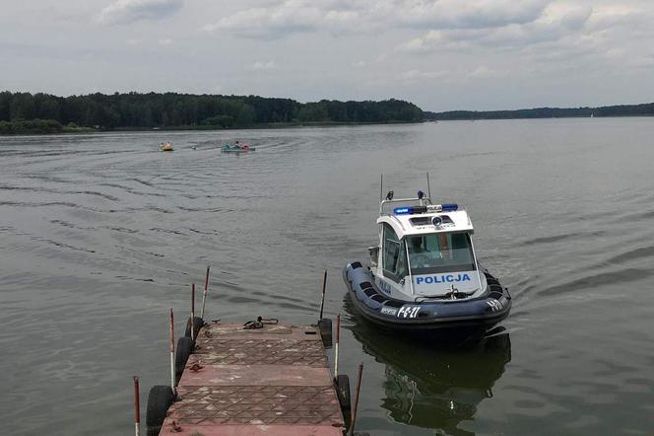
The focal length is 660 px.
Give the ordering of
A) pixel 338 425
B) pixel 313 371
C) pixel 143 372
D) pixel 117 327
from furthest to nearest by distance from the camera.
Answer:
pixel 117 327 → pixel 143 372 → pixel 313 371 → pixel 338 425

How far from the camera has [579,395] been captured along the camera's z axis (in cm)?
1218

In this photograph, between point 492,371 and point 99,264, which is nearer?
point 492,371

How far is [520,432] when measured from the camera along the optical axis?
10875 millimetres

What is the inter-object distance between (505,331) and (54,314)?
11.4 metres

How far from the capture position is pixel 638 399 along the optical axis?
11.9 m

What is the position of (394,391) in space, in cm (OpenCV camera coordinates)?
(129, 332, 1273)

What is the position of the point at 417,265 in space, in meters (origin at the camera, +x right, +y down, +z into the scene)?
(2.03, 1.08, 14.96)

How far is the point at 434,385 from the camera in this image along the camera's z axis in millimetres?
12914

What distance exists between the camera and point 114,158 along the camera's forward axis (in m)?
66.7

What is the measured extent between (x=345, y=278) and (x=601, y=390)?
25.9 ft

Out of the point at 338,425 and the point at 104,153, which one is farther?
the point at 104,153

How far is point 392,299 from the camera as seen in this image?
1502cm

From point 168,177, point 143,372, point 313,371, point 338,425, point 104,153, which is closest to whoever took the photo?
point 338,425

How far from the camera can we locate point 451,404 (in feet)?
39.7

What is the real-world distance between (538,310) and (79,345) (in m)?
11.3

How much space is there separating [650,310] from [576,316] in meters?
1.97

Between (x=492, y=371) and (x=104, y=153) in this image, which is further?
(x=104, y=153)

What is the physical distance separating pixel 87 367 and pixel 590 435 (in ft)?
31.8

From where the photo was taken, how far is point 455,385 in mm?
12922

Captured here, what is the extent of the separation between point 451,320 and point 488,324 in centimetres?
82

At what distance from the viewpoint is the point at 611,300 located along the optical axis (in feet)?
58.2

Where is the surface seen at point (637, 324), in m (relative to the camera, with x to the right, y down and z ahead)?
(7.44, 2.53, 15.88)
